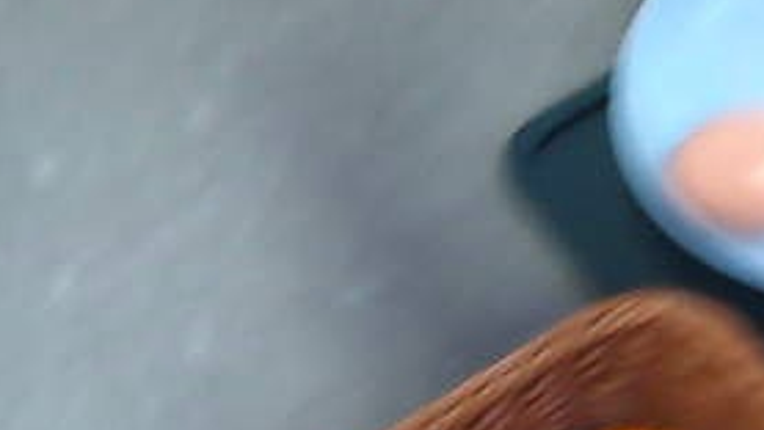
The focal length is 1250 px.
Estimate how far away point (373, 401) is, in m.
0.50
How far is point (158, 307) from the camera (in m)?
0.56
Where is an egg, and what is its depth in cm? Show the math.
Location: (757, 169)
Edges: (762, 108), (762, 232)
Size in the image = 232 − 108 = 124 px
True size ≈ 4.5 cm
Depth = focal length × true size ÷ size in the image = 1250 × 4.5 ÷ 124 = 45.4 cm
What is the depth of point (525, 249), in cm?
50.8
